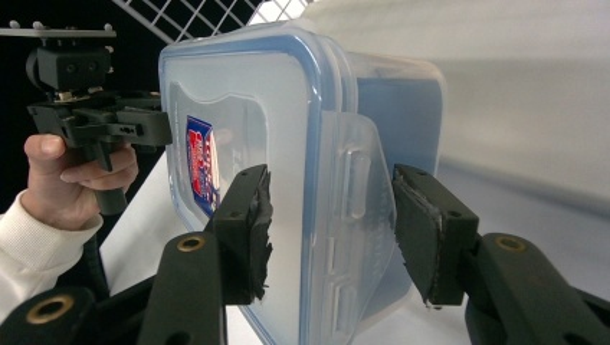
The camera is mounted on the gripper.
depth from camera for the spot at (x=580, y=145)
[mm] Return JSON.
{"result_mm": 145}
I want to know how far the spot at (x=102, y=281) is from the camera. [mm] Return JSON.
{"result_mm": 438}
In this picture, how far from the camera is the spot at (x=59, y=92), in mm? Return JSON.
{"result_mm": 247}
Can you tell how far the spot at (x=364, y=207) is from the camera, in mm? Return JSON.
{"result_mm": 90}
